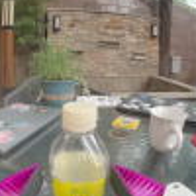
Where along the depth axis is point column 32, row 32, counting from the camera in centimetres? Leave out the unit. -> 252
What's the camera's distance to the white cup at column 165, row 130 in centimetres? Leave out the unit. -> 38
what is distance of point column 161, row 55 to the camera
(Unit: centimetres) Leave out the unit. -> 366
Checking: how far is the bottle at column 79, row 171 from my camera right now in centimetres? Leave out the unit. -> 16
